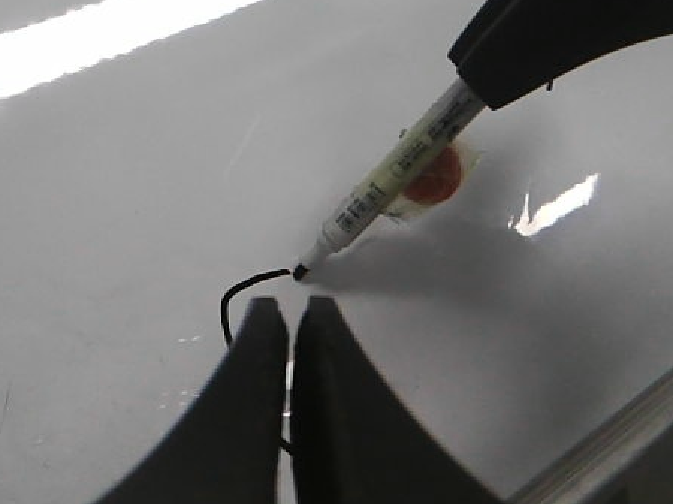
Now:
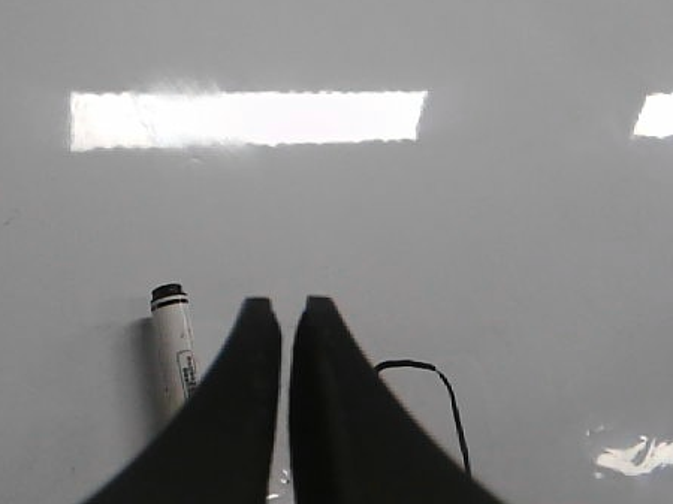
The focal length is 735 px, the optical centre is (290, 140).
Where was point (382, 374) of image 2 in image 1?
[232, 303]
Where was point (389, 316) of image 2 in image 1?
[217, 236]
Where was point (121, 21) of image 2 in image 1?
out of view
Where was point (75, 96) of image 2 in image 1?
out of view
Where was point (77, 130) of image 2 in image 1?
out of view
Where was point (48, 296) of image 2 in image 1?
out of view
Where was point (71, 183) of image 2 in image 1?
out of view
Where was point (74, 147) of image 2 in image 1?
out of view
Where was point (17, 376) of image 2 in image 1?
out of view
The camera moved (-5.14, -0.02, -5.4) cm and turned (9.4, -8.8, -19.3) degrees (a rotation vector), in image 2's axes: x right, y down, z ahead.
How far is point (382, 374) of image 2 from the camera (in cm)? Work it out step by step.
Same point in image 1: (232, 303)
Lens distortion: small
Corrected for the turn = (232, 303) rotated by (-9.4, 8.8, 19.3) degrees = (269, 421)
Disparity in x = 269 − 382 = -113 px
Pixels from centre = 269 − 290 = -21 px
Depth = (focal length × move right − pixels from centre × move ahead) / disparity = (735 × (-5.14) − (-21) × (-5.4)) / (-113) = (-3777.9 − 113.4) / (-113) = -3891.3 / (-113) = 34.4 cm
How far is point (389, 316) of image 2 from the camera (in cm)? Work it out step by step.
Same point in image 1: (217, 236)
Lens distortion: small
Corrected for the turn = (217, 236) rotated by (-9.4, 8.8, 19.3) degrees = (279, 348)
Disparity in x = 279 − 389 = -110 px
Pixels from centre = 279 − 290 = -11 px
Depth = (focal length × move right − pixels from centre × move ahead) / disparity = (735 × (-5.14) − (-11) × (-5.4)) / (-110) = (-3777.9 − 59.4) / (-110) = -3837.3 / (-110) = 34.9 cm
